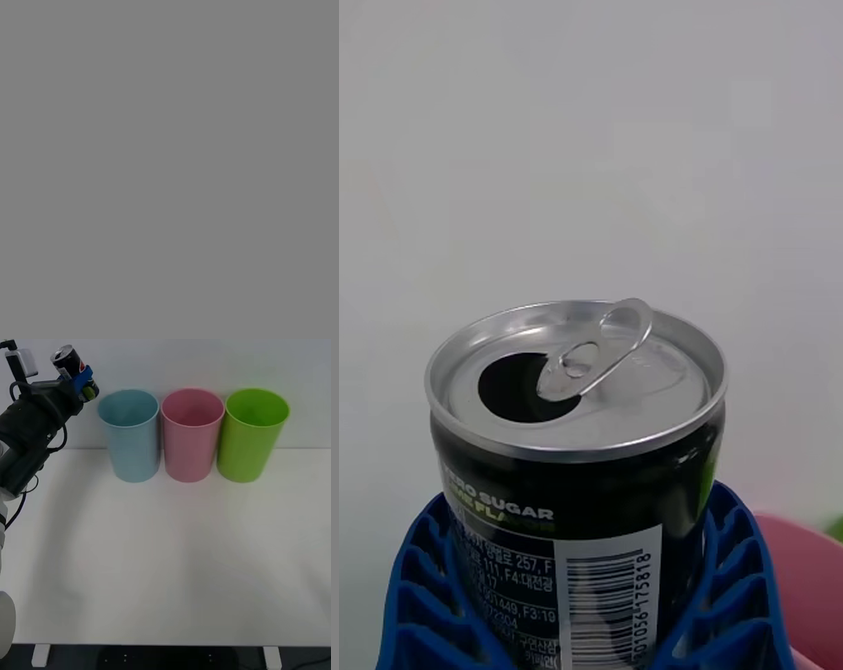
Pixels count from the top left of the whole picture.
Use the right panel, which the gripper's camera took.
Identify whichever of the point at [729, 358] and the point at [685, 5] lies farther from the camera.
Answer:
point at [729, 358]
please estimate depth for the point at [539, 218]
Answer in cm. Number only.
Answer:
25.5
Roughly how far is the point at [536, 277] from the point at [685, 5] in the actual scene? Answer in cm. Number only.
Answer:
15.9
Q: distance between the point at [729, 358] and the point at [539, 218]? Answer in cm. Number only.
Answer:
16.6
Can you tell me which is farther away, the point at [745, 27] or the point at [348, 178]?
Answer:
point at [745, 27]
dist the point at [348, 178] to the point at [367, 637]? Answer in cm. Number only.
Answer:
26.5
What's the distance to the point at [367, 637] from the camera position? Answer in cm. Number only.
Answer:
29.8
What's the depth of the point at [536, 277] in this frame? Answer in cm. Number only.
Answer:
26.5
